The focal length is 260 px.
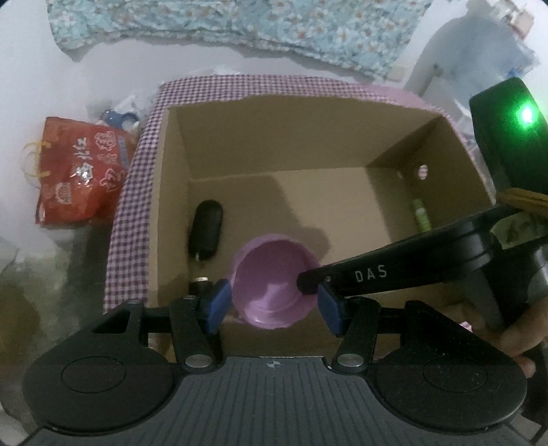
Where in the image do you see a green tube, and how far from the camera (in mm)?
(420, 215), 287 mm

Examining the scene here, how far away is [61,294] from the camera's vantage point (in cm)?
60.3

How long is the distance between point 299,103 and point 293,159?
79 mm

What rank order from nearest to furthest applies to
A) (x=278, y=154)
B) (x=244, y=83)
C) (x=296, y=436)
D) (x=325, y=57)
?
(x=296, y=436) → (x=278, y=154) → (x=244, y=83) → (x=325, y=57)

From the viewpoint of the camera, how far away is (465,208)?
22.3cm

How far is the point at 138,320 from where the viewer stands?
0.254 ft

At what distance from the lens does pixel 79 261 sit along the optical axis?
0.660 meters

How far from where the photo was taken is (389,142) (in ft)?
0.911

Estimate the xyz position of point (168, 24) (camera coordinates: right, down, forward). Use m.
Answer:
(-0.328, -0.620, 0.559)

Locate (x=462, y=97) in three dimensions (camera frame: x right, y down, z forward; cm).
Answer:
(70.6, -48.3, 68.3)

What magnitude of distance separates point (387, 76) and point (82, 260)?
4.203 feet

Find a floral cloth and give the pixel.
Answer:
(239, 20)

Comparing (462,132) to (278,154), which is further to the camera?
(462,132)

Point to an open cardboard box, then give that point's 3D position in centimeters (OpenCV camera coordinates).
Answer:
(274, 137), at (-0.1, -9.0, 25.1)

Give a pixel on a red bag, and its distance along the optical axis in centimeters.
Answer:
(79, 171), 48.5 centimeters

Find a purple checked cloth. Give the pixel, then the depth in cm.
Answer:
(130, 205), 26.6 cm

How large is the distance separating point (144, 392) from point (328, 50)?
938 mm

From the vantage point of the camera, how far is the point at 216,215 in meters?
0.253

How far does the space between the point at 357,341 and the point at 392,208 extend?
0.267m

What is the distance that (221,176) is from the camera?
291 millimetres

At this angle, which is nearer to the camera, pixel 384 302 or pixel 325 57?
pixel 384 302

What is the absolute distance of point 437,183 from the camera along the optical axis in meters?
0.265

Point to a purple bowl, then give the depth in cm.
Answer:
(274, 284), 16.4 cm
